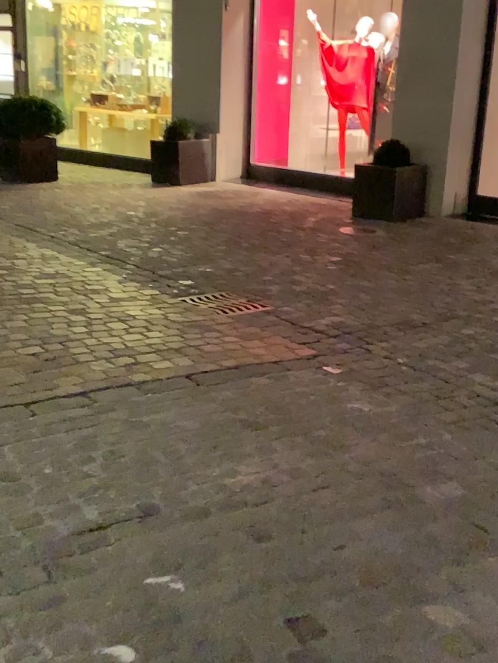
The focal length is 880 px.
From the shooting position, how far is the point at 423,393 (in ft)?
12.2

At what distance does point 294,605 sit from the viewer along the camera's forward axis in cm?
215

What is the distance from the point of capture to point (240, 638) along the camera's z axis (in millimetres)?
2022

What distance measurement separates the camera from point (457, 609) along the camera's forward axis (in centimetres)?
215

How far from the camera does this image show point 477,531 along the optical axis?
255 centimetres

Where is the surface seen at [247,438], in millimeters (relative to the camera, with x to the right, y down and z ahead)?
(-2, 383, 3149)

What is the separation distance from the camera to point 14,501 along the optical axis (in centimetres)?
265

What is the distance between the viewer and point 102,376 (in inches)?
148

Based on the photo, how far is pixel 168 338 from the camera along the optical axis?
4.32 m

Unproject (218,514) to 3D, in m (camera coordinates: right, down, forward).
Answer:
(-0.09, 0.54, 2.60)

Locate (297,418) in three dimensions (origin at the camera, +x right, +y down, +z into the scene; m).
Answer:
(0.19, 0.33, 3.36)

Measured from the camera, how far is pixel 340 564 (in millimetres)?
2346
